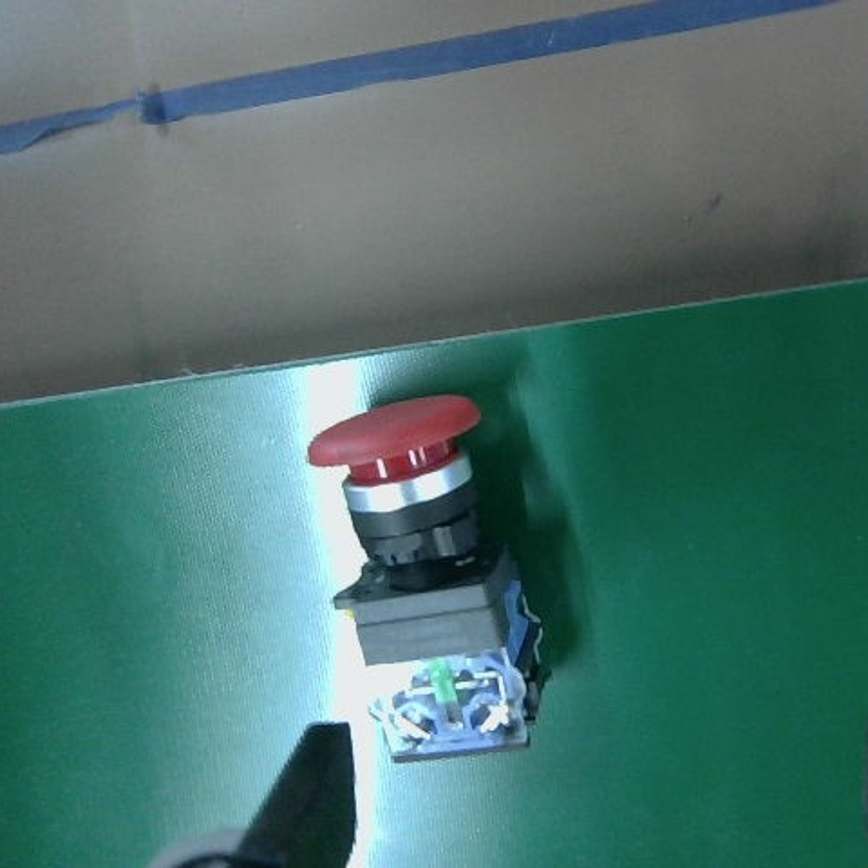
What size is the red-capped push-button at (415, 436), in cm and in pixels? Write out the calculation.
True size ~ 3.8 cm
Opposite edges: (311, 463), (478, 421)
Size in pixels = sqrt((478 - 311)**2 + (463 - 421)**2) = 172 px
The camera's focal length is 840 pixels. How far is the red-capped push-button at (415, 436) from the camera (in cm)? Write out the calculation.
Distance from the camera = focal length * true size / size in pixels = 840 * 3.8 / 172 = 18.6 cm
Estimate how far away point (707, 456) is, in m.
0.199
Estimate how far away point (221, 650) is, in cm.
22.5
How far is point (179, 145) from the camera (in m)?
0.280
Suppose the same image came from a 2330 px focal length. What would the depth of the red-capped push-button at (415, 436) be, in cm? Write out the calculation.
Distance from the camera = focal length * true size / size in pixels = 2330 * 3.8 / 172 = 51.5 cm
